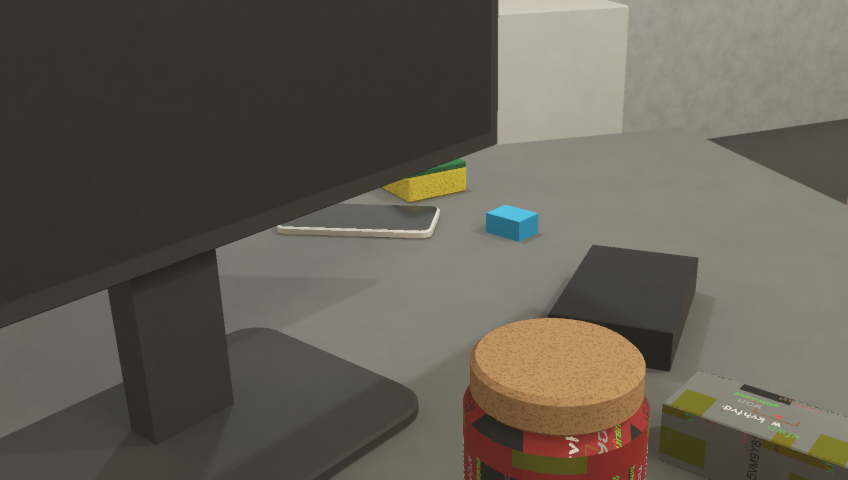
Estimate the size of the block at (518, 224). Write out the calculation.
Physical size ≈ 4.7 cm
Opposite edges: (486, 217), (537, 229)
Size in pixels = √((537 - 486)² + (229 - 217)²) = 52 px
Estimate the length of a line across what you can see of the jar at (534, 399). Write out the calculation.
Physical size ≈ 6.5 cm
Opposite edges: (463, 399), (646, 399)
Size in pixels = 646 - 463 = 183 px
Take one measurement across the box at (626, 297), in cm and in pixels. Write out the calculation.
Physical size ≈ 8.5 cm
Opposite edges: (570, 280), (686, 316)
Size in pixels = √((686 - 570)² + (316 - 280)²) = 121 px
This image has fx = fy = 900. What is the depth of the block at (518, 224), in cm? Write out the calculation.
Depth = focal length × physical size / size in pixels = 900 × 4.7 / 52 = 81.3 cm
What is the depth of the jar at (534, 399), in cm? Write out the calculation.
Depth = focal length × physical size / size in pixels = 900 × 6.5 / 183 = 32.0 cm
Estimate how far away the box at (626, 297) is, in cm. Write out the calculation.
Depth = focal length × physical size / size in pixels = 900 × 8.5 / 121 = 63.2 cm
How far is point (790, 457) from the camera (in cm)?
44.5
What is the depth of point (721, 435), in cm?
46.7
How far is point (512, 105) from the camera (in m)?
2.035
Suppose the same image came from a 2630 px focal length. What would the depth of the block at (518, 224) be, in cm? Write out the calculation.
Depth = focal length × physical size / size in pixels = 2630 × 4.7 / 52 = 237.7 cm
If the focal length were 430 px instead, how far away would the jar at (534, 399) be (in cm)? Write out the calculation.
Depth = focal length × physical size / size in pixels = 430 × 6.5 / 183 = 15.3 cm
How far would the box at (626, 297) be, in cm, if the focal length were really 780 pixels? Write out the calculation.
Depth = focal length × physical size / size in pixels = 780 × 8.5 / 121 = 54.8 cm
